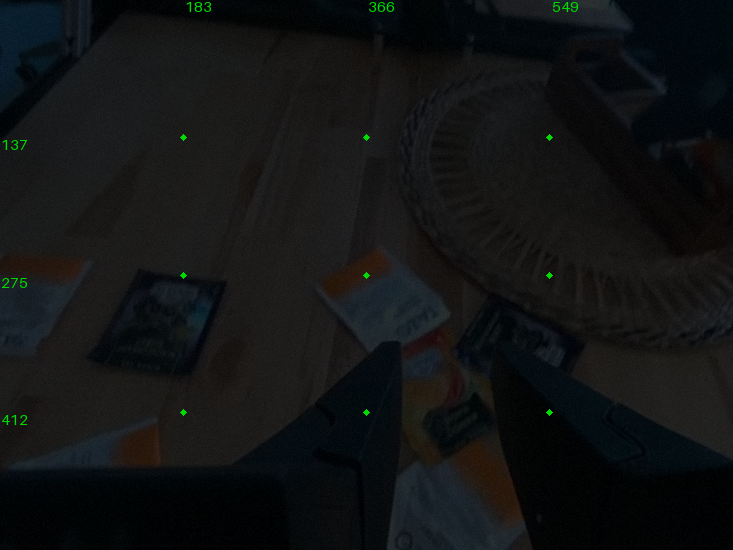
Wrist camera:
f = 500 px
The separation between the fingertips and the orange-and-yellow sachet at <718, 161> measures 0.36 m.
